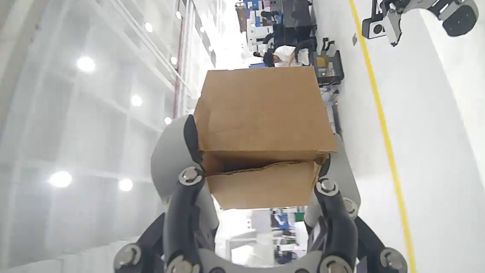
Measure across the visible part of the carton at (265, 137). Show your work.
True span ≈ 7.3 cm
Opposite edges: (198, 141), (333, 133)
Apparent span = √((333 − 198)² + (141 − 133)²) = 135 px
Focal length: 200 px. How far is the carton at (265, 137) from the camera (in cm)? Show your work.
Distance from the camera = focal length × true span / apparent span = 200 × 7.3 / 135 = 10.8 cm
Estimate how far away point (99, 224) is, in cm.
486.4
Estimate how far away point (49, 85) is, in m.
4.089
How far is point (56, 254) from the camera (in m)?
3.934
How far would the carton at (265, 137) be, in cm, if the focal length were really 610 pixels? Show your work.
Distance from the camera = focal length × true span / apparent span = 610 × 7.3 / 135 = 33.0 cm
